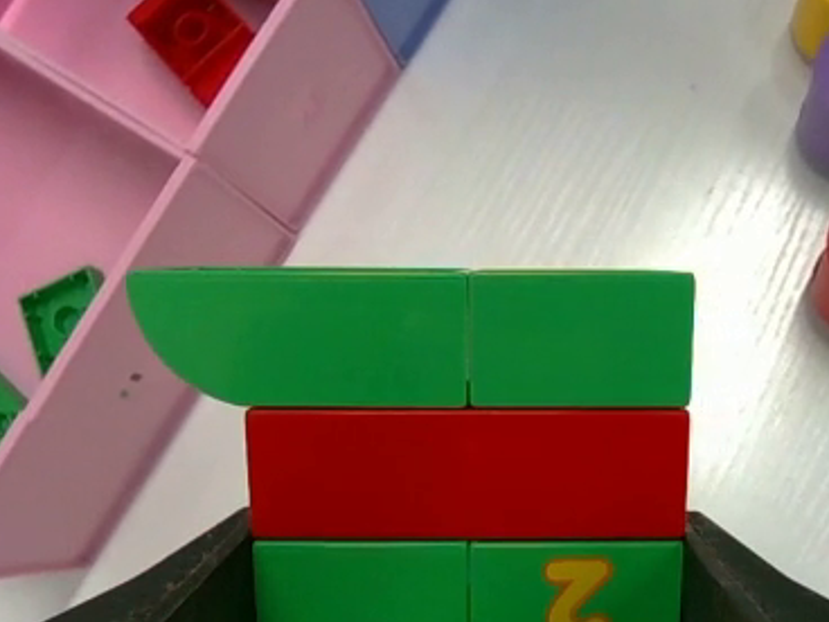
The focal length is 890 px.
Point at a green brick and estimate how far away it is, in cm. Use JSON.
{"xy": [557, 339], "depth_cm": 12.3}
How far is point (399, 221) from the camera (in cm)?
32.4
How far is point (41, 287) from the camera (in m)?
0.328
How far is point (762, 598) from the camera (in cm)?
10.2
